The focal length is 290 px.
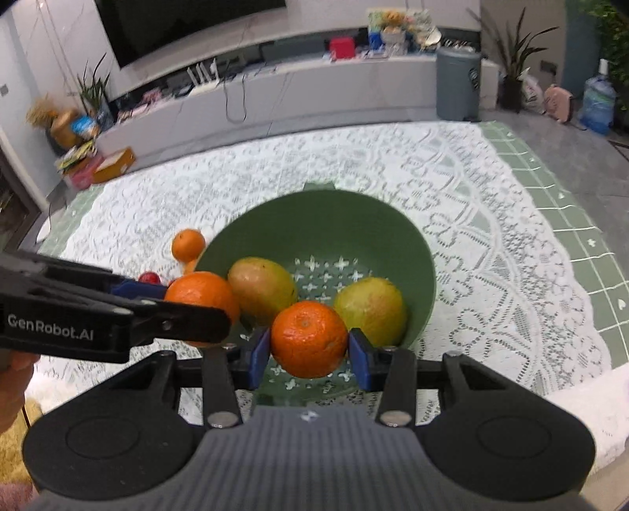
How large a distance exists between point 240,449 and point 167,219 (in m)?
0.49

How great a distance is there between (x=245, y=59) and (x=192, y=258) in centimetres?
182.5

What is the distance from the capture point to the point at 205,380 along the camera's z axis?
2.94 inches

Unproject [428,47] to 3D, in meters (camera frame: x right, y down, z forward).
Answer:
(0.708, -1.295, 1.296)

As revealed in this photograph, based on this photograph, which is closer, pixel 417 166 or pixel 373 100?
pixel 417 166

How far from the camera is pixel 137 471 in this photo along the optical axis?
0.04 m

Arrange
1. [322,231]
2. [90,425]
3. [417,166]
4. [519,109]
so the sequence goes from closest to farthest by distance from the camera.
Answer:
[90,425], [322,231], [417,166], [519,109]

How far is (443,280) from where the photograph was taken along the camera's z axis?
0.29 m

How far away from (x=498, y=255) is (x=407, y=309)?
154mm

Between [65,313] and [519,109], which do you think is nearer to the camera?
[65,313]

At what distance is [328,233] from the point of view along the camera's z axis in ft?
1.01

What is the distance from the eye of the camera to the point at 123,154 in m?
1.72

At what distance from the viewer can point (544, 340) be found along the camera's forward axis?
215 mm

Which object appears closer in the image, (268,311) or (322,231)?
(268,311)

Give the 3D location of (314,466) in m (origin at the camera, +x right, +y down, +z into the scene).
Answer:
(0.001, 0.034, 0.041)

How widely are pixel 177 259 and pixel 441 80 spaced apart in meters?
1.57

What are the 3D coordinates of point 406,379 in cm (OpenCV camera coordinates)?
(2.8, 3.3, 7.7)

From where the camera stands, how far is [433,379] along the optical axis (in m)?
0.08

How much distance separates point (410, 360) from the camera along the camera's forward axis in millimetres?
91

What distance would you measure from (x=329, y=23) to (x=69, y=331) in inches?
77.31

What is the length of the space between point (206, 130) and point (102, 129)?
0.99 m

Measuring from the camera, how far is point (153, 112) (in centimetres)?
157.2

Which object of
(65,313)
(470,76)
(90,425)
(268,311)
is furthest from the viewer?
(470,76)
